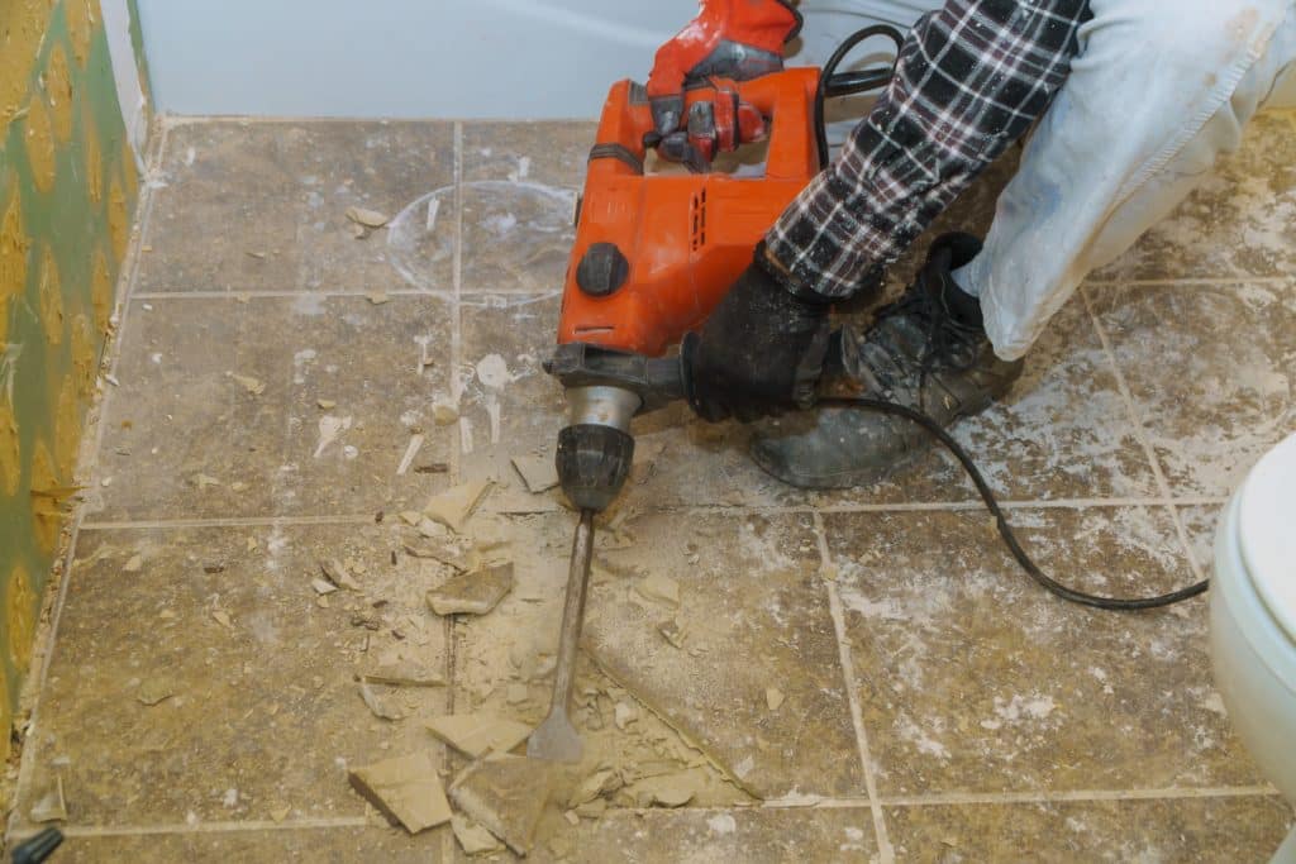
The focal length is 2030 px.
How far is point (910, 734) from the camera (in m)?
1.561
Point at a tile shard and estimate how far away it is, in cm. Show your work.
Pixel: (405, 791)
Endpoints: (356, 768), (451, 814)
Size in pixels = √((451 − 356)² + (814 − 768)²) = 106 px
Actual size ≈ 7.8 cm
Distance from the camera = focal length × actual size ÷ size in pixels = 2030 × 7.8 ÷ 106 = 149.4 cm
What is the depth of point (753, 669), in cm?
159.5
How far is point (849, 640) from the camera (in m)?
1.618
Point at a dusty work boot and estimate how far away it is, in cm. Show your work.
Pixel: (900, 372)
Endpoints: (799, 483), (980, 242)
Size in pixels = √((980 − 799)² + (483 − 242)²) = 301 px
Actual size ≈ 25.8 cm
Distance from the camera = focal length × actual size ÷ size in pixels = 2030 × 25.8 ÷ 301 = 174.0 cm
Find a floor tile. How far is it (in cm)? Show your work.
Pixel: (228, 672)
Endpoints: (38, 726), (438, 623)
Size in pixels = √((438 − 38)² + (726 − 623)²) = 413 px
Actual size ≈ 32.0 cm
Distance from the camera = focal length × actual size ÷ size in pixels = 2030 × 32.0 ÷ 413 = 157.3 cm
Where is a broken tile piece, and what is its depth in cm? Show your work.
Pixel: (479, 734)
Endpoints: (428, 728), (529, 735)
Size in pixels = √((529 − 428)² + (735 − 728)²) = 101 px
Actual size ≈ 7.7 cm
Distance from the camera = focal length × actual size ÷ size in pixels = 2030 × 7.7 ÷ 101 = 154.8 cm
